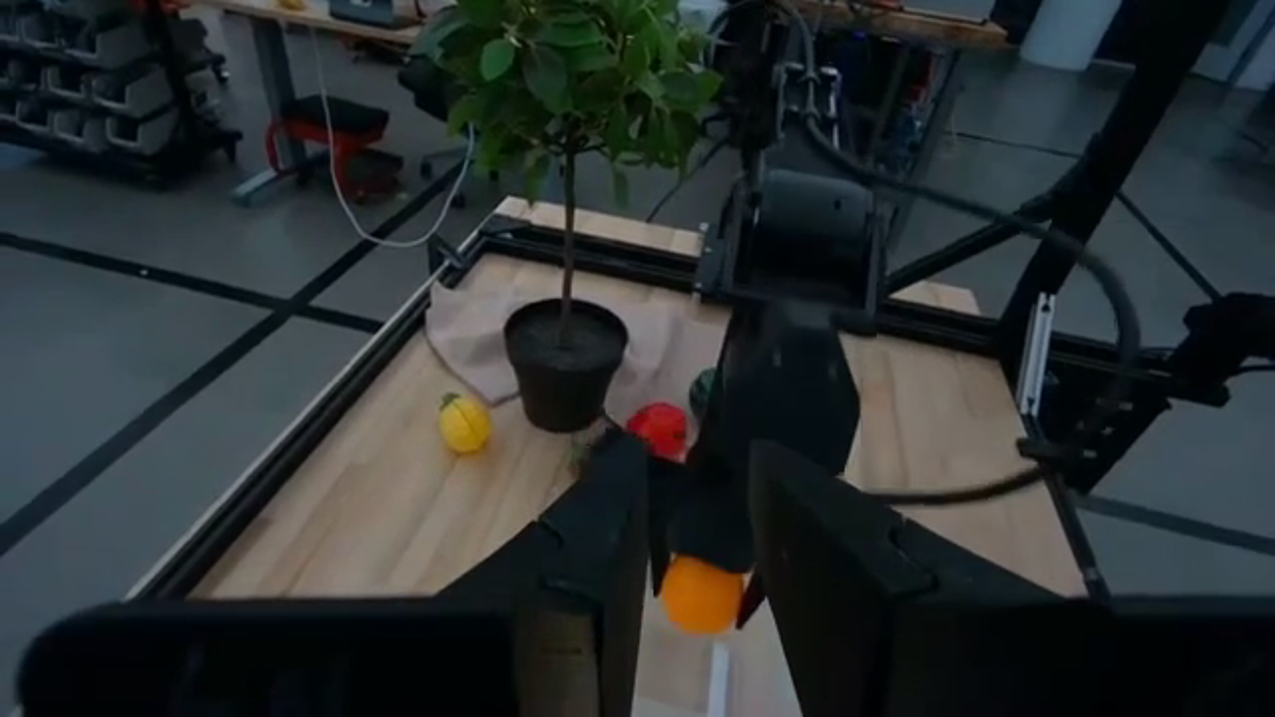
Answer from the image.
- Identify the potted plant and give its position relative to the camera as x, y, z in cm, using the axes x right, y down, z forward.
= (-4.1, -18.8, 41.4)
